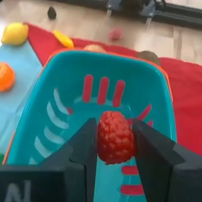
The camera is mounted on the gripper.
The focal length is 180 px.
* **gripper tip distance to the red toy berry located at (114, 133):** 0.8 cm
